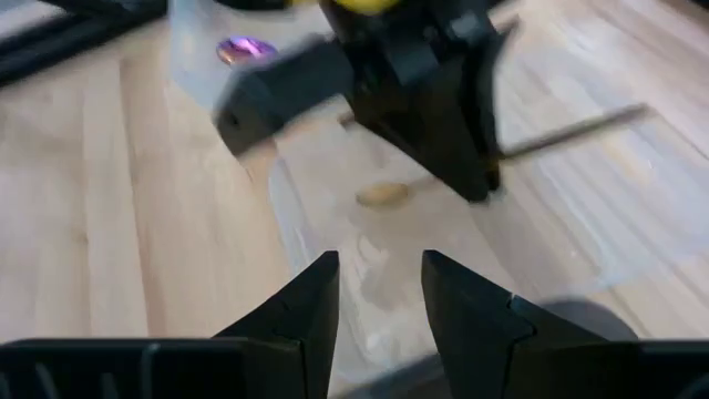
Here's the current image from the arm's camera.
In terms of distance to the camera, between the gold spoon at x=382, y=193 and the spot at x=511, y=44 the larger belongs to the spot at x=511, y=44.
